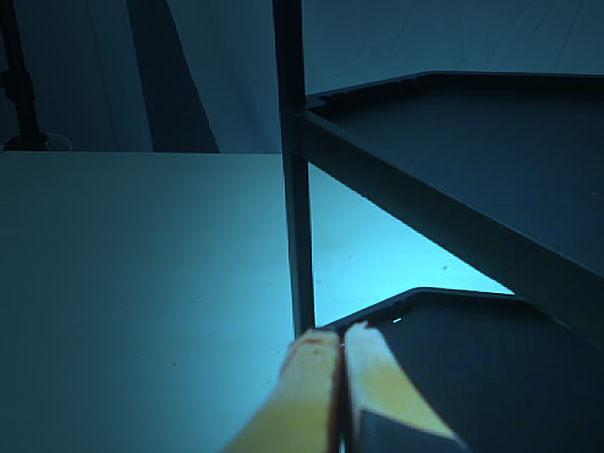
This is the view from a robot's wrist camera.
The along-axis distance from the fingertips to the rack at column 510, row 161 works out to 6.4 inches.
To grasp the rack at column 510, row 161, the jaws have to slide right.
